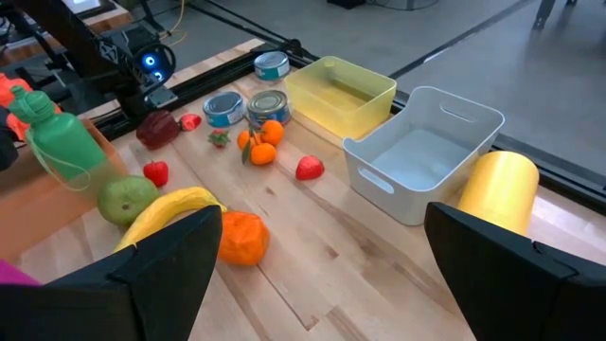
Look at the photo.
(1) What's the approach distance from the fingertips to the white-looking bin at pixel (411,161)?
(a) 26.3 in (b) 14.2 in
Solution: b
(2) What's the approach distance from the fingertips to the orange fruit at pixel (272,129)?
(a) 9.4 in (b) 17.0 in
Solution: b
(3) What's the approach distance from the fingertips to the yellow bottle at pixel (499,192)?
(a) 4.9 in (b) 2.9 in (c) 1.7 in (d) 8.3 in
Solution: d
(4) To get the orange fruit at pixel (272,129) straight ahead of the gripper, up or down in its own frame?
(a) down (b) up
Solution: a
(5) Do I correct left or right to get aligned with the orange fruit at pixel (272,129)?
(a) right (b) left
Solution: b
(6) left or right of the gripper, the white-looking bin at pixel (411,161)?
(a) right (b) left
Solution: a
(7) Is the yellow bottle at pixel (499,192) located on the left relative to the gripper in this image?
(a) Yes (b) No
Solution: b
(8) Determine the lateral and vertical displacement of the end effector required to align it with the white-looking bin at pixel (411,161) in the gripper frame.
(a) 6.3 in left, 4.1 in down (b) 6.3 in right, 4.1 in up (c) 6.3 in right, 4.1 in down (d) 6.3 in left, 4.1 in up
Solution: c
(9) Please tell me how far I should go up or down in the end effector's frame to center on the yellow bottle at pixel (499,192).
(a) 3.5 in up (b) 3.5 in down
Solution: b
